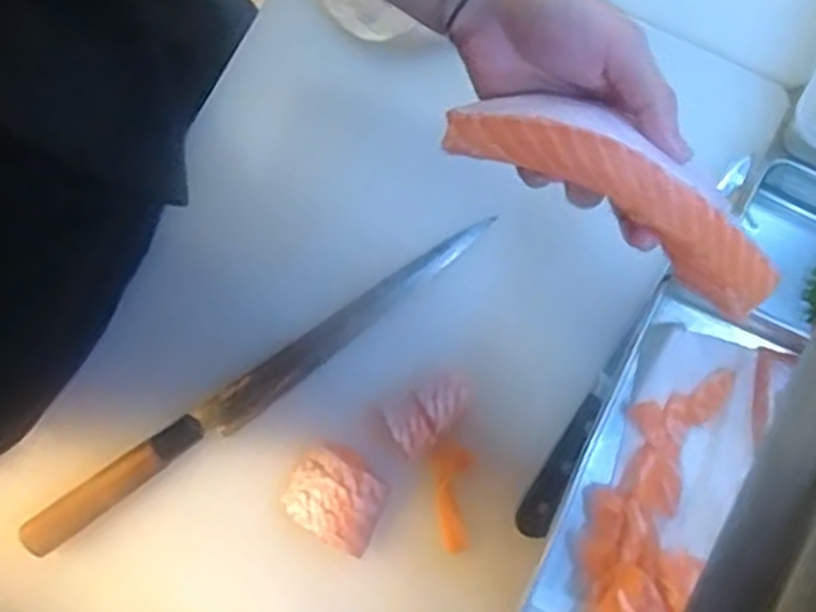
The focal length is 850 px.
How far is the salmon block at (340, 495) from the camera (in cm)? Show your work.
Edges: (289, 475), (380, 516)
Actual size ≈ 6.9 cm
Size in the image = √((380 − 289)² + (516 − 475)²) = 100 px
Depth = focal length × actual size / size in the image = 850 × 6.9 / 100 = 58.6 cm
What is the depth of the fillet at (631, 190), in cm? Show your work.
Edges: (453, 107), (771, 294)
Actual size ≈ 18.0 cm
Size in the image = √((771 − 453)² + (294 − 107)²) = 369 px
Depth = focal length × actual size / size in the image = 850 × 18.0 / 369 = 41.5 cm
